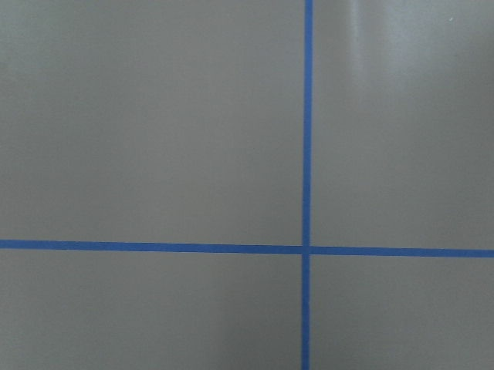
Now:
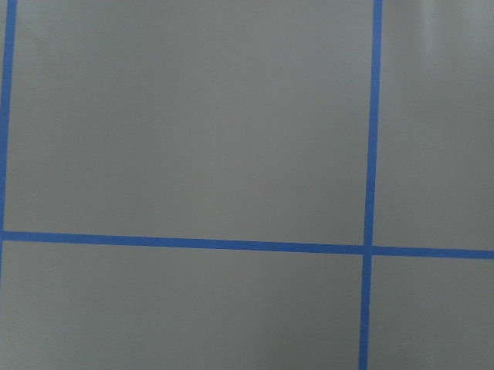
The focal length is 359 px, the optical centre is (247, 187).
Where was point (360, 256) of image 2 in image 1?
[300, 255]
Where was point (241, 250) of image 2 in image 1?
[189, 252]
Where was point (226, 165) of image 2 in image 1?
[174, 174]
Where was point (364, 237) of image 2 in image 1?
[303, 237]
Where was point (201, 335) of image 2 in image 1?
[152, 334]
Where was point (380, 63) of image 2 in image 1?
[313, 81]
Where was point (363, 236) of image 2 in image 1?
[301, 237]
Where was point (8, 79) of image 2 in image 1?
out of view
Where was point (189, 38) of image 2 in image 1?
[139, 59]
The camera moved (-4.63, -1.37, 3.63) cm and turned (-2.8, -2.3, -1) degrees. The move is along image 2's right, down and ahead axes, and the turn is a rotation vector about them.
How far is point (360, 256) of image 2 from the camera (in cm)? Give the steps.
In image 1: (300, 255)
Lens distortion: small
Without the rotation = (300, 255) rotated by (2.8, 2.3, 1) degrees = (313, 238)
Disparity in x = 313 - 360 = -47 px
Pixels from centre = 313 - 247 = 66 px
Depth = (focal length * move right - pixels from centre * move ahead) / disparity = (359 * (-4.63) - 66 * 3.63) / (-47) = (-1662.17 - 239.58) / (-47) = -1901.75 / (-47) = 40.5 cm
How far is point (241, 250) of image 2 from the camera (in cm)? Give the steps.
In image 1: (189, 252)
Lens distortion: small
Without the rotation = (189, 252) rotated by (2.8, 2.3, 1) degrees = (203, 233)
Disparity in x = 203 - 241 = -38 px
Pixels from centre = 203 - 247 = -44 px
Depth = (focal length * move right - pixels from centre * move ahead) / disparity = (359 * (-4.63) - (-44) * 3.63) / (-38) = (-1662.17 - (-159.72)) / (-38) = -1502.45 / (-38) = 39.5 cm
